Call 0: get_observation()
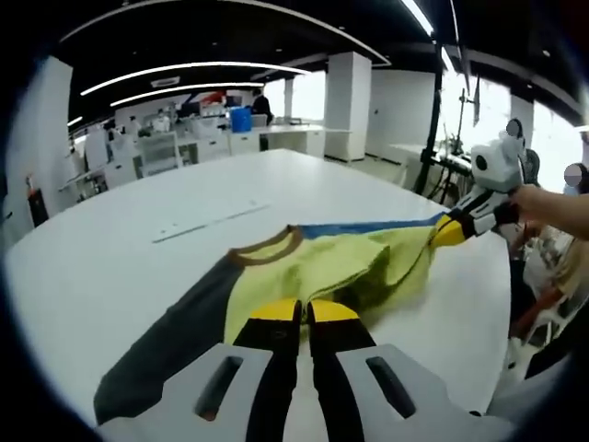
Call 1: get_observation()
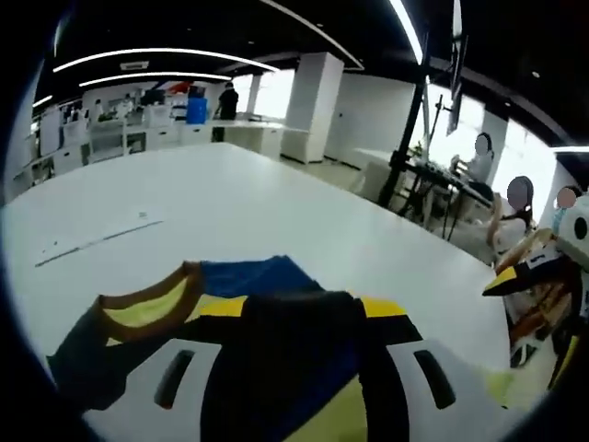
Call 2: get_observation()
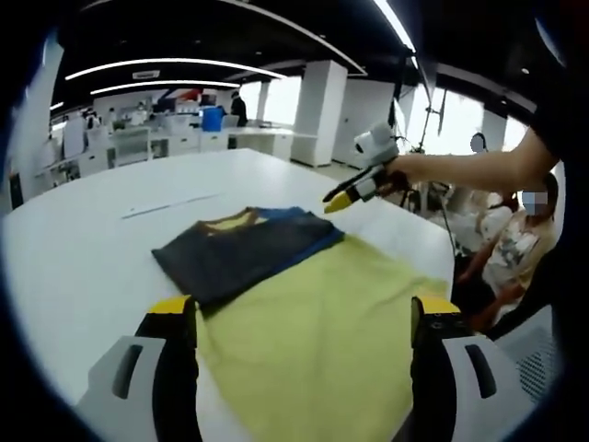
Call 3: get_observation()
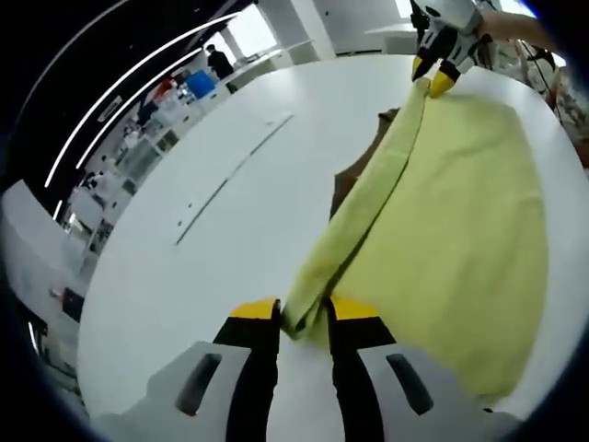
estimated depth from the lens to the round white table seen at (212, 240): 0.7 feet
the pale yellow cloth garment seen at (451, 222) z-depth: 0.4 feet
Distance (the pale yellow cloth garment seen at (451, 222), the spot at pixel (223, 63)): 15.4 feet
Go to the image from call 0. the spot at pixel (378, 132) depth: 14.6 feet
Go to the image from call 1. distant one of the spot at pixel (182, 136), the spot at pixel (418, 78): The spot at pixel (182, 136)
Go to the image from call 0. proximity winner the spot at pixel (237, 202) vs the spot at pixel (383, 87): The spot at pixel (237, 202)
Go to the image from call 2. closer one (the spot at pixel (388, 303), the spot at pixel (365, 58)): The spot at pixel (388, 303)
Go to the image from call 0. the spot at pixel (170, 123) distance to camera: 14.1 feet
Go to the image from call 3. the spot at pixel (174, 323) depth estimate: 0.5 feet
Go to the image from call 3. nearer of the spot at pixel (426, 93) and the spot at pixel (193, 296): The spot at pixel (193, 296)
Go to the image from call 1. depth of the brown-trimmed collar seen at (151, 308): 0.4 feet
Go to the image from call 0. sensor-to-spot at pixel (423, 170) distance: 2.3 feet
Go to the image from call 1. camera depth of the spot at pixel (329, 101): 12.4 feet
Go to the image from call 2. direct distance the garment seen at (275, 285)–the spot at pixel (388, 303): 0.5 feet
